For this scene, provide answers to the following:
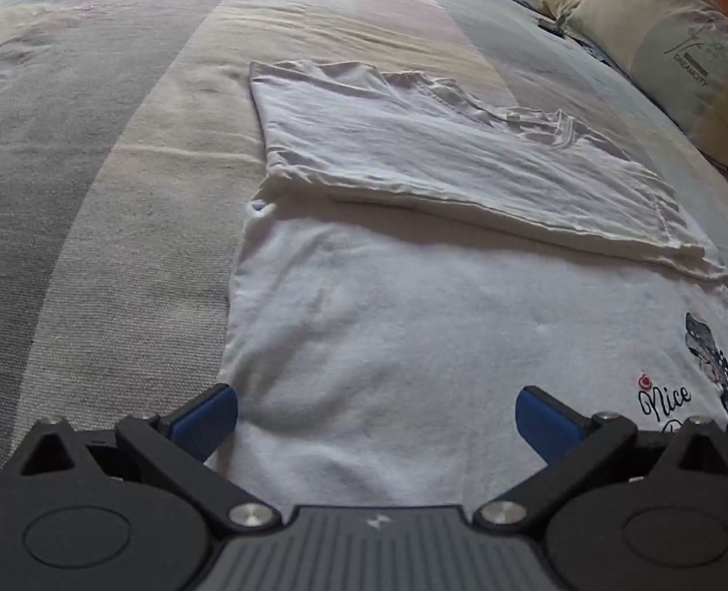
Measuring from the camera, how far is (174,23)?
0.340 meters

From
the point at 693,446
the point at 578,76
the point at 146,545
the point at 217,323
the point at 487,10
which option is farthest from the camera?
the point at 487,10

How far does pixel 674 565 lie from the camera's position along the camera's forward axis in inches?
1.54

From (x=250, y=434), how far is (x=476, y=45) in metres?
0.588

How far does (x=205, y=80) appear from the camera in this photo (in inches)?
11.09

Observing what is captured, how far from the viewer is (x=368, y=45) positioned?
0.409 metres

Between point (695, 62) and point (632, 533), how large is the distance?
1.031 metres

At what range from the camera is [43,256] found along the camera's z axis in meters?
0.163

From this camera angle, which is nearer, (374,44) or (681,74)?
(374,44)

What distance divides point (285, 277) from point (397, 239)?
0.230ft

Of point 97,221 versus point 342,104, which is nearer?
point 97,221

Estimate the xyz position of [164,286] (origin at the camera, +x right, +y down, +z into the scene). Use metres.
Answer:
(-0.088, -0.003, 0.175)

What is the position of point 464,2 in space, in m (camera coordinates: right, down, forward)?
(0.213, -0.637, 0.758)

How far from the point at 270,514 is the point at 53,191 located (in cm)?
21.7

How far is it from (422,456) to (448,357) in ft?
0.164

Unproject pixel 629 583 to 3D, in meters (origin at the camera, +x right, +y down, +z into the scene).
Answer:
(0.035, 0.039, 0.039)

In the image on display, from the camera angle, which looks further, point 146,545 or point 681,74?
point 681,74

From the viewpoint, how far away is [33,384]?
0.131m

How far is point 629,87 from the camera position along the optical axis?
2.522 ft

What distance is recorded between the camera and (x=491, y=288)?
0.752 ft

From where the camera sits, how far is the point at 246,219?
201mm

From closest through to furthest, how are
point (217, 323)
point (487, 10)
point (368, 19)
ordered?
point (217, 323), point (368, 19), point (487, 10)

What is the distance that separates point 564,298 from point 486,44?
48.4cm
